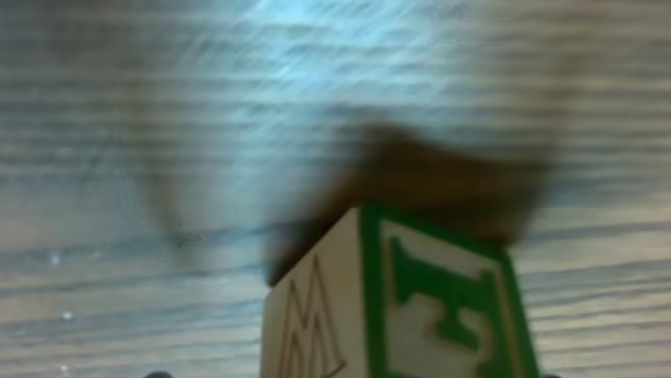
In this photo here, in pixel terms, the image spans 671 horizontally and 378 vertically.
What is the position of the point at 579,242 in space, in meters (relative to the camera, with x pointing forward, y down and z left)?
(0.098, 0.009, -0.039)

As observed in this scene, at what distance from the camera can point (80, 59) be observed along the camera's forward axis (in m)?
0.07

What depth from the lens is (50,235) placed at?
9.3 cm

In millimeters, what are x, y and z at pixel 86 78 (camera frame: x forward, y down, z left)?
(70, -13, 28)

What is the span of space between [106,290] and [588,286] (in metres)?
0.08

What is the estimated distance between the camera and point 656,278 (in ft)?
0.35

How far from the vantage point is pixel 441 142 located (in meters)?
0.08

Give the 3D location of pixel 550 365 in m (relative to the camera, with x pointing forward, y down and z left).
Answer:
(0.134, 0.039, -0.047)

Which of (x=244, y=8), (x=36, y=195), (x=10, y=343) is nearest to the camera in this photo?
(x=244, y=8)

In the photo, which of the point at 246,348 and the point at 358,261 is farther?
the point at 246,348

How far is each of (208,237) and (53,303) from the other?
35mm

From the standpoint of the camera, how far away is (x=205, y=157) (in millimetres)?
81

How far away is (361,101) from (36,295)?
6.9 centimetres

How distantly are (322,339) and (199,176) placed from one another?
2.8cm

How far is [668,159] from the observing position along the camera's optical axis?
8.3 centimetres

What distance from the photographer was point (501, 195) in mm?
88

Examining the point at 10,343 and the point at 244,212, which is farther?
the point at 10,343

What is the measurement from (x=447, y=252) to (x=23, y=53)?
0.06m

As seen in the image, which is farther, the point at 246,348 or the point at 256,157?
the point at 246,348

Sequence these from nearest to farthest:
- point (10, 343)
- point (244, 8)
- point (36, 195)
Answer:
point (244, 8) < point (36, 195) < point (10, 343)

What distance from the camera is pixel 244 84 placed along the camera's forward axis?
7.2cm

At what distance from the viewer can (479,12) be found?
6.5cm

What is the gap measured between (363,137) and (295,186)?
0.01 meters
